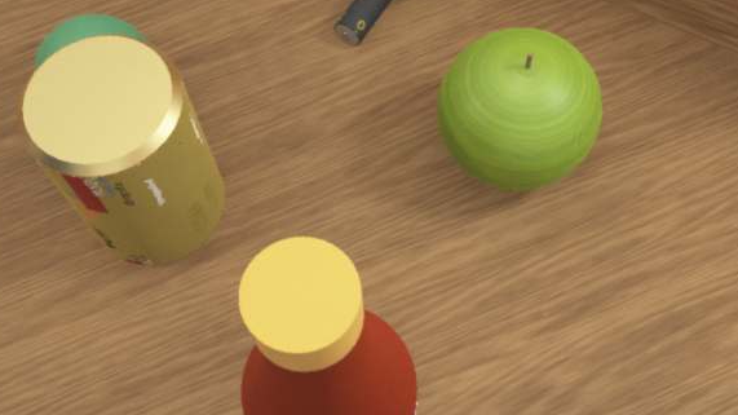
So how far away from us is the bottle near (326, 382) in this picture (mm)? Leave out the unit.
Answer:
237
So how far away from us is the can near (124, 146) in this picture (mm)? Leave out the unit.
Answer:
375
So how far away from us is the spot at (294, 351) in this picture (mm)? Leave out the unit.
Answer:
209
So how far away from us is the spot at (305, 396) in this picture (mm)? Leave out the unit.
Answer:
247
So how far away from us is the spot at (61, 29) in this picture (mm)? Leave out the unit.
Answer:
461
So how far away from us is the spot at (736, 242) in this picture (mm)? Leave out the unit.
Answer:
464
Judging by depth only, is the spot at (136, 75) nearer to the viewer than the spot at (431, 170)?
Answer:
Yes
